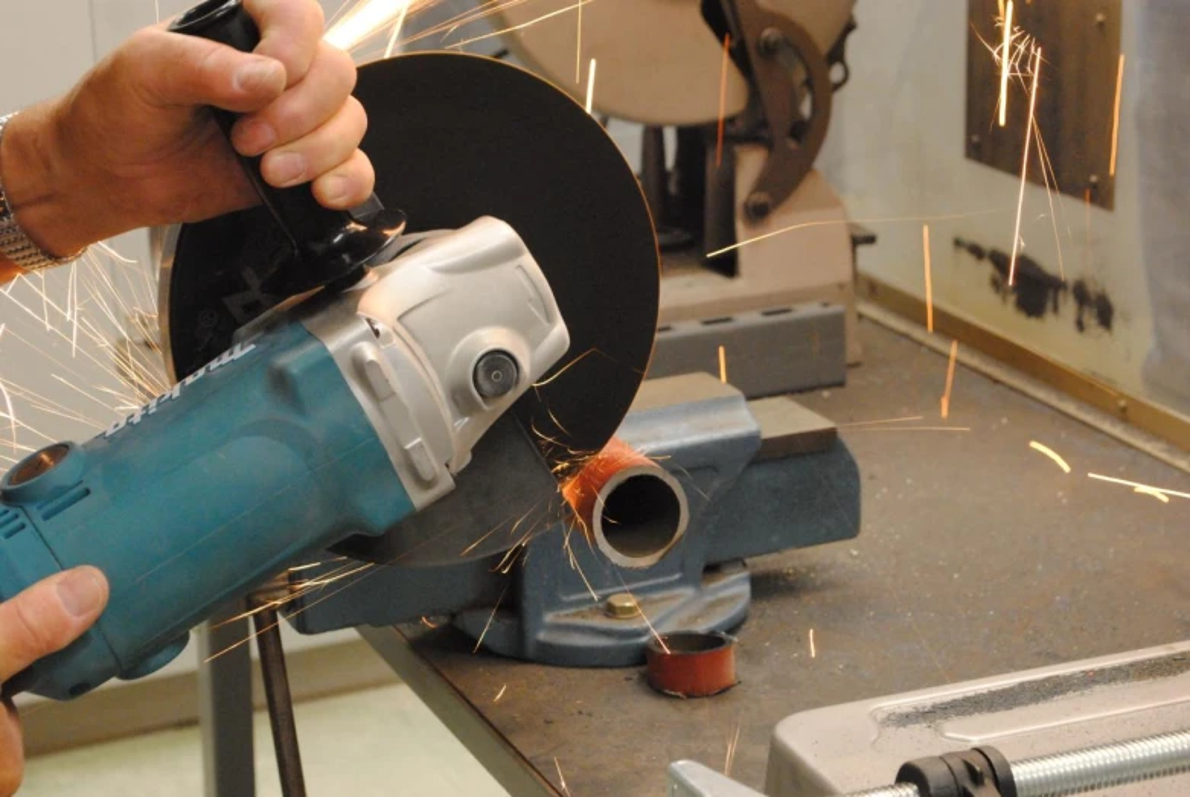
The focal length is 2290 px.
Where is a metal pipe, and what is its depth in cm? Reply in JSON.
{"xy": [628, 506], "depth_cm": 120.1}
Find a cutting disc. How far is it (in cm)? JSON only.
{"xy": [459, 182], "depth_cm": 106.4}
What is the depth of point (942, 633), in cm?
121.7
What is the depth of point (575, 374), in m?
1.097
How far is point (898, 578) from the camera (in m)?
1.292
